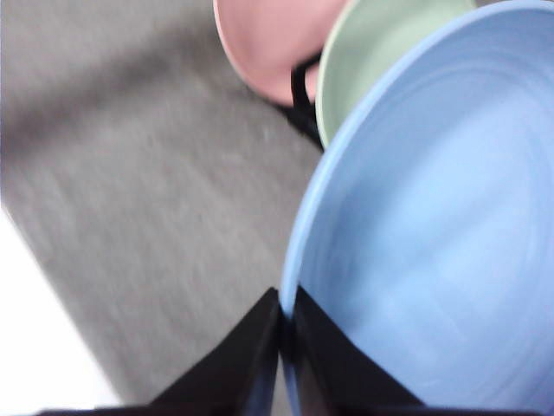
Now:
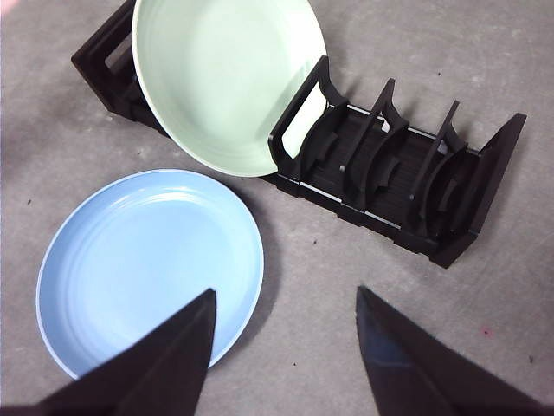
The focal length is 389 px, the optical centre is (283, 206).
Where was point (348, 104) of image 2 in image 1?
hidden
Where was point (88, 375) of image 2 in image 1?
on the gripper
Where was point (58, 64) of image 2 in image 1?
[209, 19]
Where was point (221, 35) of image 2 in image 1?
[393, 53]
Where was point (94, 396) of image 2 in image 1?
on the gripper
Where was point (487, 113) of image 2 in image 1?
out of view
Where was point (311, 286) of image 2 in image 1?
hidden
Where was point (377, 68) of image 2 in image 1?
hidden
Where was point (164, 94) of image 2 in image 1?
[329, 94]
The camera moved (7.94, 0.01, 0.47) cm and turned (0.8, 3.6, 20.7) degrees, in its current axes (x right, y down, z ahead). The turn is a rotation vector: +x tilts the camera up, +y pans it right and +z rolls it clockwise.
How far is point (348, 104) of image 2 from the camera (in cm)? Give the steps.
Match in image 1: hidden, so can't triangulate
Depth ≈ 40.4 cm
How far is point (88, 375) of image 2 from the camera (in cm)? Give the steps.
Match in image 1: it moves with the camera, so can't triangulate
Depth ≈ 7.6 cm
